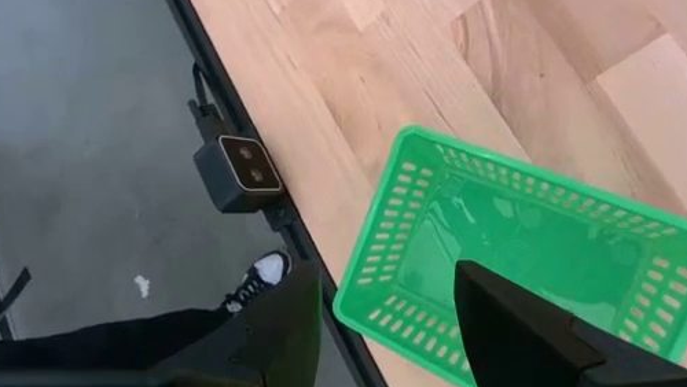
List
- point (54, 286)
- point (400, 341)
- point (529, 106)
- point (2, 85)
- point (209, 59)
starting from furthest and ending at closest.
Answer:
1. point (2, 85)
2. point (54, 286)
3. point (209, 59)
4. point (529, 106)
5. point (400, 341)

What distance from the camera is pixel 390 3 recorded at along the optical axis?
29.7cm

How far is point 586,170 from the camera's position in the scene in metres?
0.246

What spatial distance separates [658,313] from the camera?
0.664 ft

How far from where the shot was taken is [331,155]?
0.311 m

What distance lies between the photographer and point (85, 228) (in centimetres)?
158.2

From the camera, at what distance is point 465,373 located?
221 millimetres

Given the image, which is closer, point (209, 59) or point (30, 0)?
point (209, 59)

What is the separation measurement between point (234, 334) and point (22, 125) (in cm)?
210.6

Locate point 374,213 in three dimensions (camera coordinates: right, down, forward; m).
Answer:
(0.016, 0.011, 0.237)

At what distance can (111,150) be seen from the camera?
5.042 feet

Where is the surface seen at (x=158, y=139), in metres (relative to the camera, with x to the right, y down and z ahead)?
(-0.597, -0.175, 1.451)

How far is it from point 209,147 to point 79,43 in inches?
66.05

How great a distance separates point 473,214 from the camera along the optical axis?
10.65 inches

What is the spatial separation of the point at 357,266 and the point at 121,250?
1480 mm

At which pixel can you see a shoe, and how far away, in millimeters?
(265,273), 1230 millimeters

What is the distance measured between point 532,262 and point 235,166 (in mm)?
189

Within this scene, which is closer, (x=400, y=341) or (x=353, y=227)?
(x=400, y=341)
